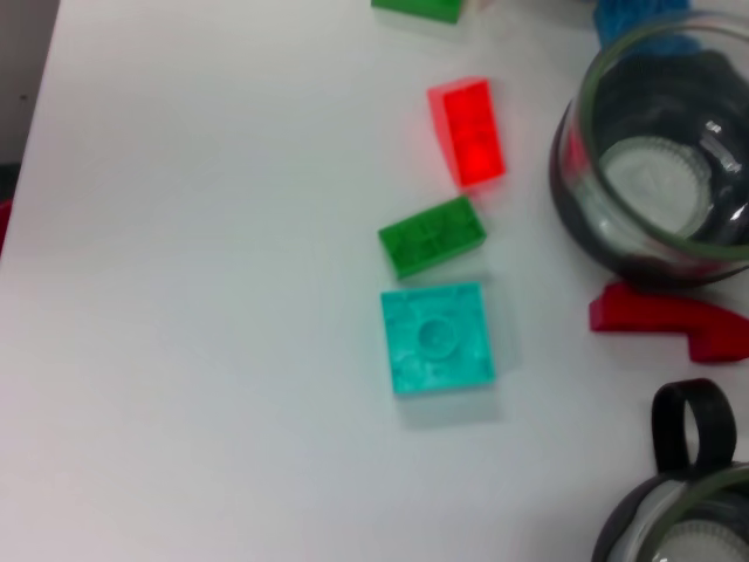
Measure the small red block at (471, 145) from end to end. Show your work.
Physical span ≈ 3.8 cm
Edges: (456, 82), (481, 182)
Span in pixels = √((481 − 456)² + (182 − 82)²) = 103 px
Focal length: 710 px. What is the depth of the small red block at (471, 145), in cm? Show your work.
Distance = focal length × physical span ÷ span in pixels = 710 × 3.8 ÷ 103 = 26.2 cm
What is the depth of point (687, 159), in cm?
24.0
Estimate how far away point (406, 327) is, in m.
0.225
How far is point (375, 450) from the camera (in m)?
0.225
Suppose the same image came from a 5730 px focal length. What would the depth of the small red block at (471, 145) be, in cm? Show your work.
Distance = focal length × physical span ÷ span in pixels = 5730 × 3.8 ÷ 103 = 211.4 cm
